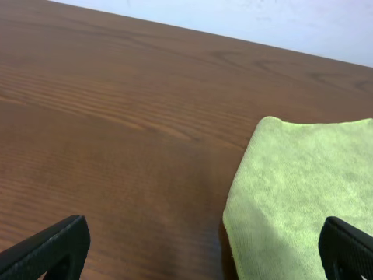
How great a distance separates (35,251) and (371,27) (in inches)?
26.32

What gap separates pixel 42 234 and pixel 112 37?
488 mm

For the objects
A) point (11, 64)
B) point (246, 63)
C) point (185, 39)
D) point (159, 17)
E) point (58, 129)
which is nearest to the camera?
point (58, 129)

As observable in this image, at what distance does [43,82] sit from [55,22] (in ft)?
0.70

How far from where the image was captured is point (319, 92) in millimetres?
442

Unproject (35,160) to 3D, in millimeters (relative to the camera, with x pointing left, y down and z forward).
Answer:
(160, 22, 277)

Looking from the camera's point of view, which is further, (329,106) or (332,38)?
(332,38)

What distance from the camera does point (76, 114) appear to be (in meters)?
0.33

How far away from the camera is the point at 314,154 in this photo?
32.3cm

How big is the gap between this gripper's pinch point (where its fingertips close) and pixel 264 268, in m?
0.16

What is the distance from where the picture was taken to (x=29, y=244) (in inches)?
2.84

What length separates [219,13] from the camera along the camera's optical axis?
545 mm

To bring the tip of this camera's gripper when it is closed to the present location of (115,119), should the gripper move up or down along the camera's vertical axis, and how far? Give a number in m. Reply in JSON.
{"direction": "up", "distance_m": 0.061}

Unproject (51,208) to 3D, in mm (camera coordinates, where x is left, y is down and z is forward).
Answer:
(125, 64, 241)

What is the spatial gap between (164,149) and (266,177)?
0.406 feet

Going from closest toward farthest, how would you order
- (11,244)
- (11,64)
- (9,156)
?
(11,244) → (9,156) → (11,64)

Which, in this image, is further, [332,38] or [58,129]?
[332,38]

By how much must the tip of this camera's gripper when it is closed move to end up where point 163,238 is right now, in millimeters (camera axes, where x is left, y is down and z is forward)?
(26, 56, 136)

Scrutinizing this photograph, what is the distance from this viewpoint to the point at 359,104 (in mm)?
429

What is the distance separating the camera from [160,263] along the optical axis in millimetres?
216

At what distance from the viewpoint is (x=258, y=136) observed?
0.32m

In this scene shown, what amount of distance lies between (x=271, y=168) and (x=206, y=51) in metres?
0.30

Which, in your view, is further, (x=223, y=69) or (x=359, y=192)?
(x=223, y=69)

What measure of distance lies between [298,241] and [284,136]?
0.14m

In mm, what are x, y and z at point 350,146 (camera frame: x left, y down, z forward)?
(-235, 9, 343)

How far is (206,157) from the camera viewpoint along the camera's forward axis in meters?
0.30

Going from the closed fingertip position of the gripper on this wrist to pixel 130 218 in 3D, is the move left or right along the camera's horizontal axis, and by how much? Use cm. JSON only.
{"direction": "left", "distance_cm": 5.7}
